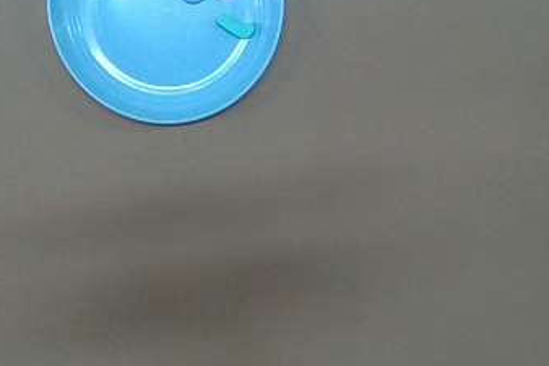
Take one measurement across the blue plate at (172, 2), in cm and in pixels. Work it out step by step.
Actual span ≈ 19.8 cm
Opposite edges: (47, 2), (283, 2)
Apparent span = 283 − 47 = 236 px
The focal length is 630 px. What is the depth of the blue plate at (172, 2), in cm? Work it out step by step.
Distance = focal length × actual span ÷ apparent span = 630 × 19.8 ÷ 236 = 52.9 cm
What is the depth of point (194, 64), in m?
0.557
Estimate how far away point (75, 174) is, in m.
0.578
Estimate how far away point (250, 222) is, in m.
0.592
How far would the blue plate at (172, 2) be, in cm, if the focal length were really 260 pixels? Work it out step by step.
Distance = focal length × actual span ÷ apparent span = 260 × 19.8 ÷ 236 = 21.8 cm
